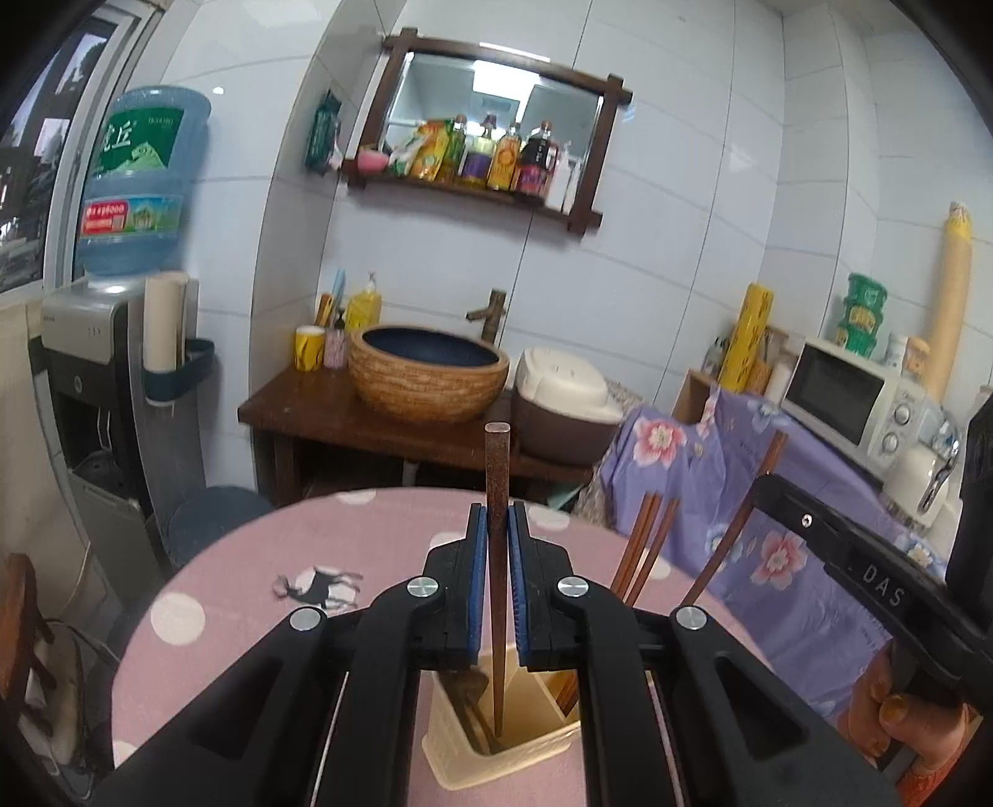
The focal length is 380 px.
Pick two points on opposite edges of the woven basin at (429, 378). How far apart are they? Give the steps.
Actual span ≈ 34.9 cm
Opposite edges: (347, 364), (502, 388)
Span in the image = √((502 - 347)² + (388 - 364)²) = 157 px
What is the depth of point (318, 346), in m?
0.936
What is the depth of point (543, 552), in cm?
9.8
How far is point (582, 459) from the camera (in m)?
0.800
